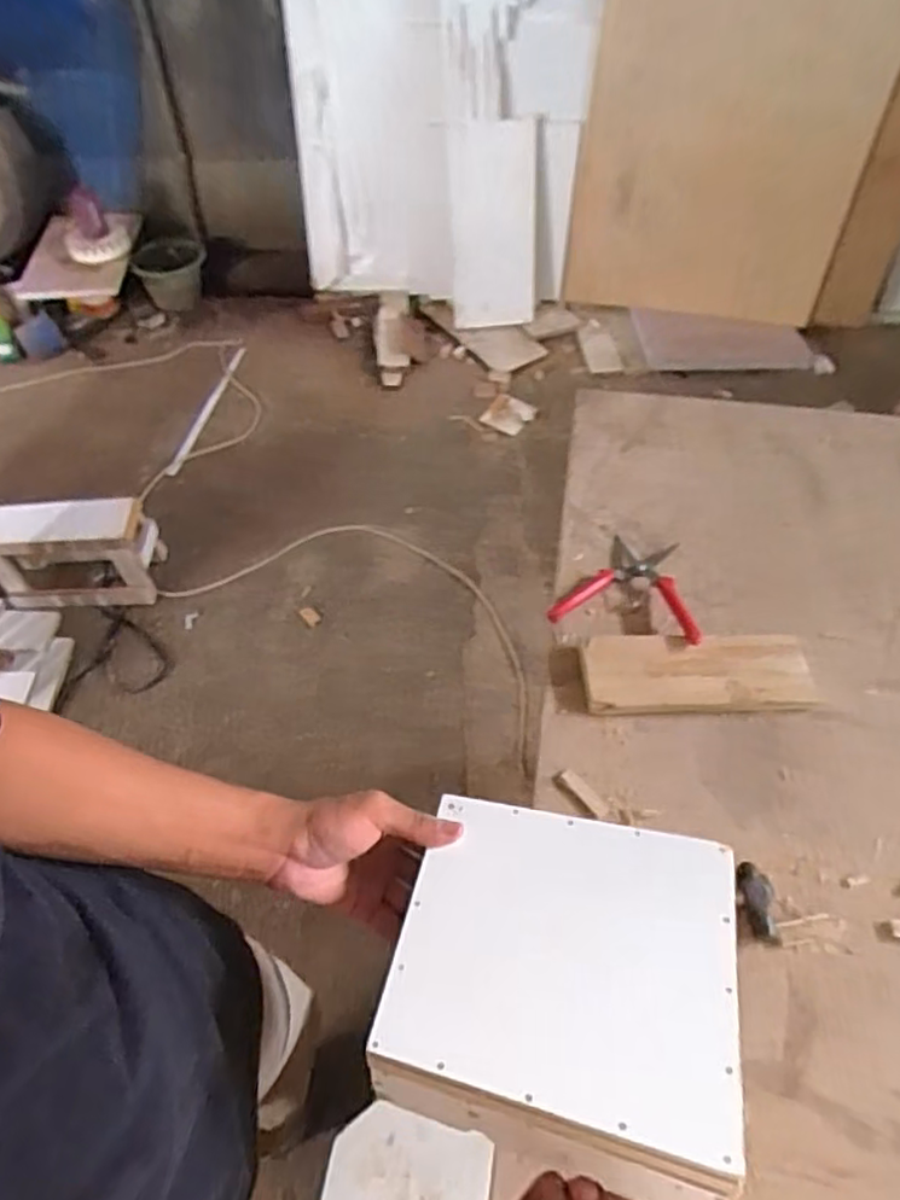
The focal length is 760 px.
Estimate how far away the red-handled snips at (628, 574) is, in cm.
85.4
